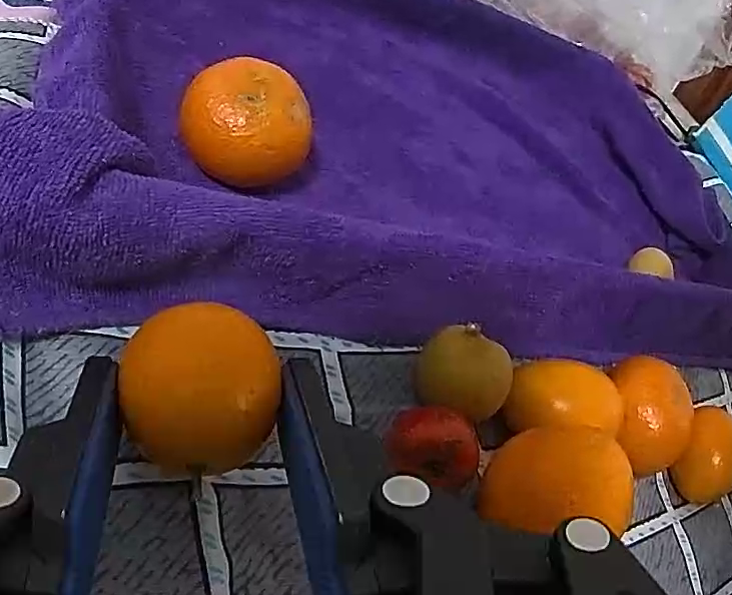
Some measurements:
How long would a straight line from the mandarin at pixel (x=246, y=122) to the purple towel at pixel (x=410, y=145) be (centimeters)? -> approximately 9.9 cm
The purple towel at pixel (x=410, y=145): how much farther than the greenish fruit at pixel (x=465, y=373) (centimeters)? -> approximately 8.9 cm
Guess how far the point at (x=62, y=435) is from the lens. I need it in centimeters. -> approximately 8.6 cm
